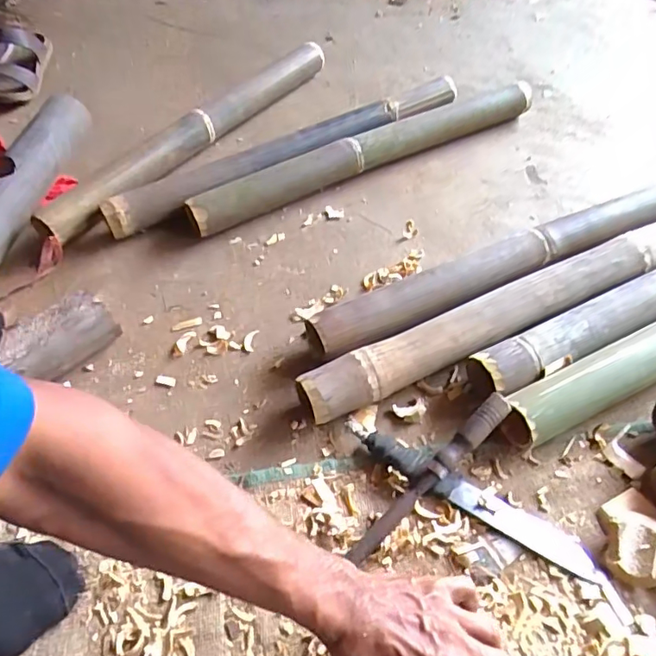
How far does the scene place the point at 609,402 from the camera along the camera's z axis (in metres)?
0.581

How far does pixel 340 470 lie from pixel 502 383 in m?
0.198

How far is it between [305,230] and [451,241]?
213mm

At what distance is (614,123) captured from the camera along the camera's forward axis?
900 mm

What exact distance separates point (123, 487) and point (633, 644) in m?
0.449

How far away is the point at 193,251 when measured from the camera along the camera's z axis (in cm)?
77.4

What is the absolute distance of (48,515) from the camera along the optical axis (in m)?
0.296

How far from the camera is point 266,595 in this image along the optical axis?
361 mm

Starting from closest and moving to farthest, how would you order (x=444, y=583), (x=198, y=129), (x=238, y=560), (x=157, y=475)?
(x=157, y=475) → (x=238, y=560) → (x=444, y=583) → (x=198, y=129)

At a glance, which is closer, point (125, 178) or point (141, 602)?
point (141, 602)

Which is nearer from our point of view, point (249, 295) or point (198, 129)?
point (249, 295)

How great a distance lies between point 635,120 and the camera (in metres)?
0.895

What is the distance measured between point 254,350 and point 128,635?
32.6cm

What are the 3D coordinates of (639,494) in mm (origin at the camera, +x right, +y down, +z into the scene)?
(315, 168, 539)

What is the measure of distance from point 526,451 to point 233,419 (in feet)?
1.073

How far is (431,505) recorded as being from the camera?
539mm

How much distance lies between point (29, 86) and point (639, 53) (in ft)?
3.816

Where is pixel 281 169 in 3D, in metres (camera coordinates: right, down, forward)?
(-0.070, -0.239, 0.803)

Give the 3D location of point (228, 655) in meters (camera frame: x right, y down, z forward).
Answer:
(-0.088, 0.288, 0.467)

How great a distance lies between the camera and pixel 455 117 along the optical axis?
0.849 meters

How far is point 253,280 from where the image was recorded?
2.430ft

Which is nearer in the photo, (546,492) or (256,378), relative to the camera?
(546,492)

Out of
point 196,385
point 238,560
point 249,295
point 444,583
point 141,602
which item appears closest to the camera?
point 238,560
